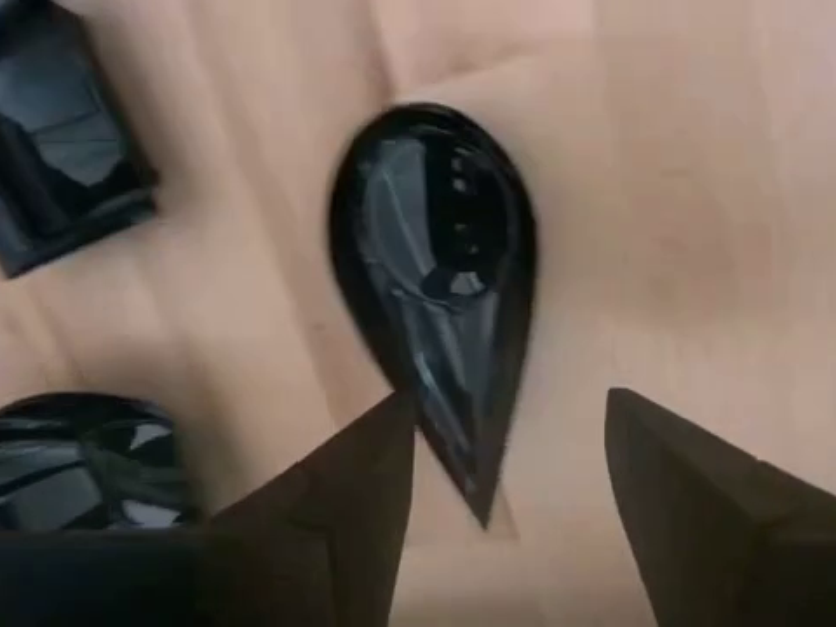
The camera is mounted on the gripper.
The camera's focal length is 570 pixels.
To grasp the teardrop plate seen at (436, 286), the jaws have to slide left.
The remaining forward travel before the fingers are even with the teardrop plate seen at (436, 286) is 1 inch.
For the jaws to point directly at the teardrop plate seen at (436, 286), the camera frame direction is up.
